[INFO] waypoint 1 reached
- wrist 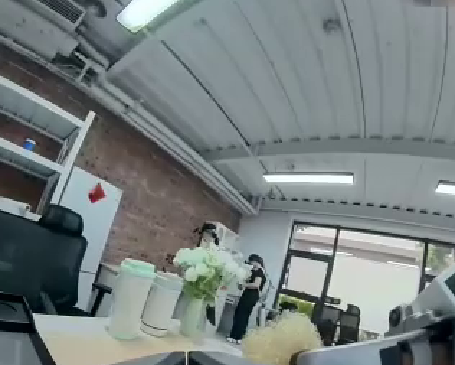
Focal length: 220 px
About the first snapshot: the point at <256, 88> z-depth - 7.7 feet
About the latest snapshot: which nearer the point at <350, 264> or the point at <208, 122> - the point at <208, 122>
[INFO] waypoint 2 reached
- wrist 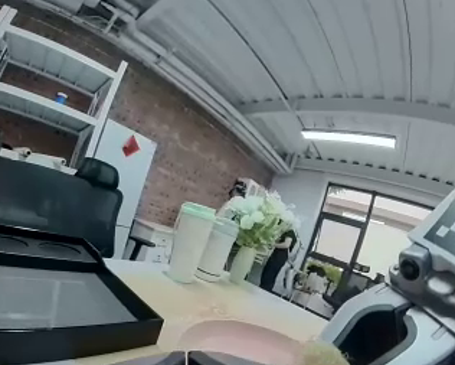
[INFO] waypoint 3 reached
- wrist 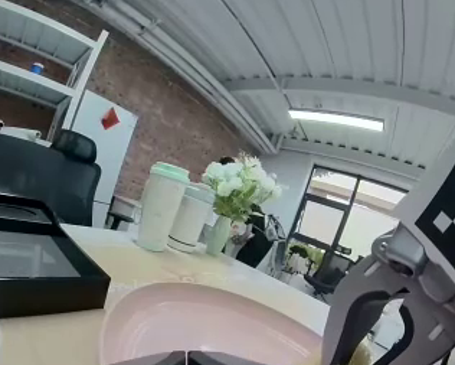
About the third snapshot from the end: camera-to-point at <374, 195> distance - 11.3 feet
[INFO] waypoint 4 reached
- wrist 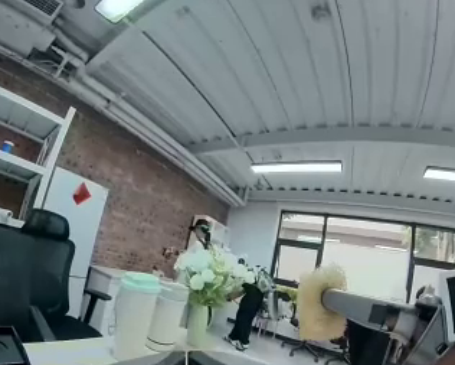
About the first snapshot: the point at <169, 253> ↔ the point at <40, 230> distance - 7.9 feet
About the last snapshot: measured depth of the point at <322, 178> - 12.4 feet
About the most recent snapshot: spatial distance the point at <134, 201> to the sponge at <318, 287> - 9.3 feet
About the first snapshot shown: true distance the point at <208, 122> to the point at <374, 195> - 9.4 feet
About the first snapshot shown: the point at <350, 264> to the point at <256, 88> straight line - 11.0 feet
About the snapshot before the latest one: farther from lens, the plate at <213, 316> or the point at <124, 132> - the point at <124, 132>
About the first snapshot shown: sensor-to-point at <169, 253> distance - 10.3 feet
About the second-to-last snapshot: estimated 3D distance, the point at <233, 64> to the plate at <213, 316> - 10.7 feet
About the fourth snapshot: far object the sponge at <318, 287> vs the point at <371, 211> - the point at <371, 211>
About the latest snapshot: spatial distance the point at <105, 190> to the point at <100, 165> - 2.5 feet
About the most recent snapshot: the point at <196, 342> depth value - 1.7 feet
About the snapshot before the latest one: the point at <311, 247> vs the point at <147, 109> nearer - the point at <147, 109>
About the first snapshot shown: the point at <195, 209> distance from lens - 12.1 feet
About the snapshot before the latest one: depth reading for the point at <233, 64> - 9.7 feet
